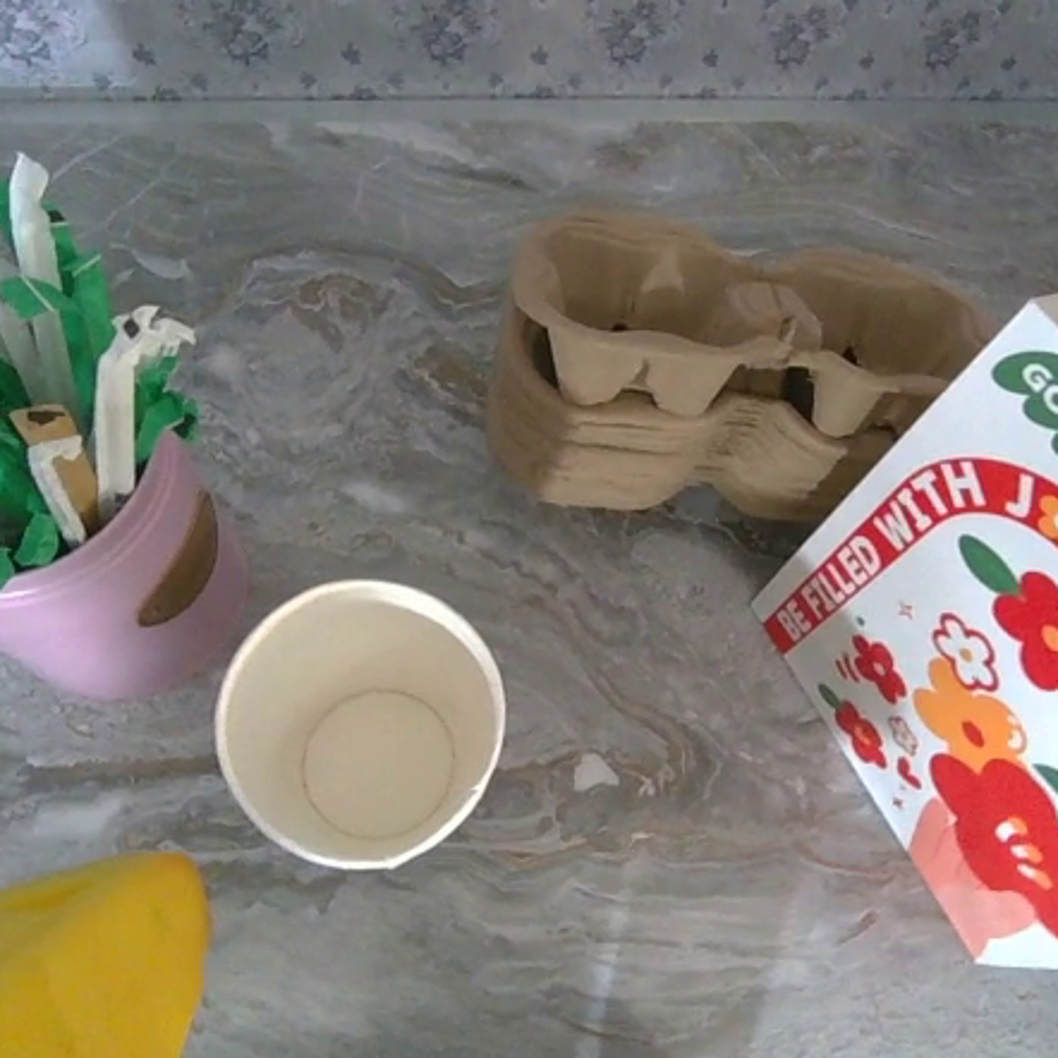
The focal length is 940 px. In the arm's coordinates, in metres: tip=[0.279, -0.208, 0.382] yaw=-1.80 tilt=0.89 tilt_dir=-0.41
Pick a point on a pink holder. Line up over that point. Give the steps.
Pink holder: pixel (130, 616)
Going straight down, the gripper lands at: (488, 951)
Gap right in the picture ≈ -0.146 m
Gap up in the picture ≈ 0.113 m
Picture right, in the arm's axes = (cos(yaw), sin(yaw)) = (cos(-1.80), sin(-1.80)) = (-0.227, -0.974)
Picture up, in the arm's axes = (-sin(yaw), cos(yaw)) = (0.974, -0.227)
Move = gap right · picture right + gap up · picture up = -0.146 · (-0.227, -0.974) + 0.113 · (0.974, -0.227) = (0.143, 0.117) m
Goal = tip + move = (0.279, -0.208) + (0.143, 0.117) = (0.422, -0.091) m
Distance to move = √(0.143² + 0.117²) = 0.185 m
Already lined up (within 0.02 m)? 0.185 ≥ 0.02, so no
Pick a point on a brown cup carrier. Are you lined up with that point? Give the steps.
Brown cup carrier: pixel (669, 365)
Going straight down, the gripper lands at: (488, 951)
Gap right in the picture ≈ 0.045 m
Gap up in the picture ≈ 0.206 m
Picture right, in the arm's axes = (cos(yaw), sin(yaw)) = (cos(-1.80), sin(-1.80)) = (-0.227, -0.974)
Picture up, in the arm's axes = (-sin(yaw), cos(yaw)) = (0.974, -0.227)
Move = gap right · picture right + gap up · picture up = 0.045 · (-0.227, -0.974) + 0.206 · (0.974, -0.227) = (0.190, -0.091) m
Goal = tip + move = (0.279, -0.208) + (0.190, -0.091) = (0.469, -0.299) m
Distance to move = √(0.190² + (-0.091)²) = 0.211 m
Lined up (within 0.02 m)? 0.211 ≥ 0.02, so no
